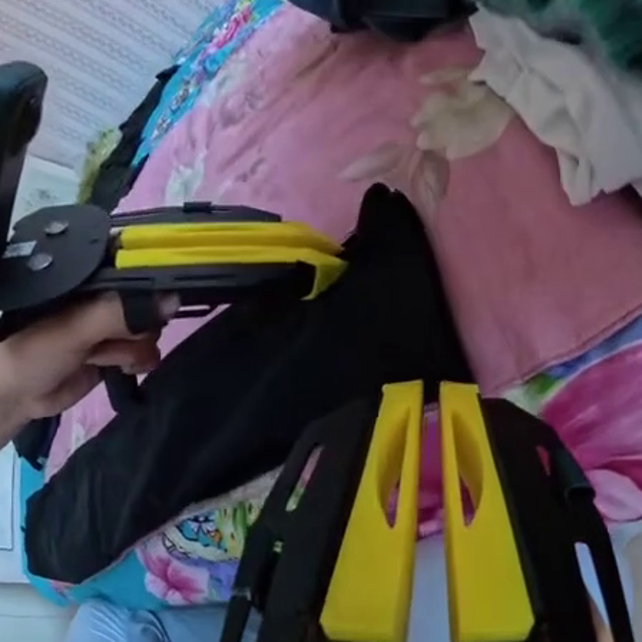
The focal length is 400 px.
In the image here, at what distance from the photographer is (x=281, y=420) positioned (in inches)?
8.92

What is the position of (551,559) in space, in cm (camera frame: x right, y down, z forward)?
(3.9, 4.2, 5.4)

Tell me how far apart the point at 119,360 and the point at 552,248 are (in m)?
0.217

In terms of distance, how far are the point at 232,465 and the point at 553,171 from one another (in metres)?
0.246

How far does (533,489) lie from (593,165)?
104 millimetres

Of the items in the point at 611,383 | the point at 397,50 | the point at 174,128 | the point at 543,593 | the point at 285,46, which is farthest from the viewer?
the point at 174,128

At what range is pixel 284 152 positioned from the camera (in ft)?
1.076

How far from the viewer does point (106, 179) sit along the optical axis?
3.635 feet

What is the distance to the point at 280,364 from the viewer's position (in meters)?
0.235

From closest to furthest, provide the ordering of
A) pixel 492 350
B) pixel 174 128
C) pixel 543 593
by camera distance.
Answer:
1. pixel 543 593
2. pixel 492 350
3. pixel 174 128

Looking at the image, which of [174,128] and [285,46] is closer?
[285,46]

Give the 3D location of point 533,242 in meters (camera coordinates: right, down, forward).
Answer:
(0.086, -0.035, 0.151)

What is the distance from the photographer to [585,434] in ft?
0.443

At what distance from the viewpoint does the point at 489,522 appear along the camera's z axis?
0.215 ft

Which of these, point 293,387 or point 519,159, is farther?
point 293,387

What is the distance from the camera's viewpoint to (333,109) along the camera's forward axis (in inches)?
11.83

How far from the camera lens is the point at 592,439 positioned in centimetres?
13.3

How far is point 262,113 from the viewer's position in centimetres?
41.4

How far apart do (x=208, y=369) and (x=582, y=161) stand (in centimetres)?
25.9

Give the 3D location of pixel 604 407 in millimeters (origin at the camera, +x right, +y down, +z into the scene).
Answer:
(110, 32, 128)

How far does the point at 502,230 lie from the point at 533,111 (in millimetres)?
53

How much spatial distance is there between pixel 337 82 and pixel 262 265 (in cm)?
22.3

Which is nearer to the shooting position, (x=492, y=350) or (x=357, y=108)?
(x=492, y=350)
